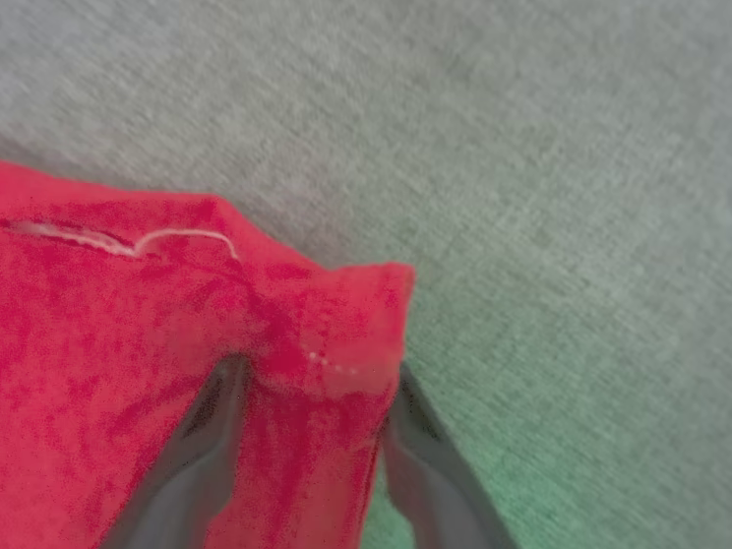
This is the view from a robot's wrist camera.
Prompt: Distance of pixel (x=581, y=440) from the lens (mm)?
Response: approximately 104 mm

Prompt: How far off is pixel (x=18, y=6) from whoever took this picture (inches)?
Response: approximately 3.5 in

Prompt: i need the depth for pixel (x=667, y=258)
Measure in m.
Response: approximately 0.110 m

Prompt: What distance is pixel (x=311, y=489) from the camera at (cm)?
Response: approximately 9.5 cm

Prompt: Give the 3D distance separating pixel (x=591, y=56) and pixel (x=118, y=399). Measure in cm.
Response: approximately 12.2 cm

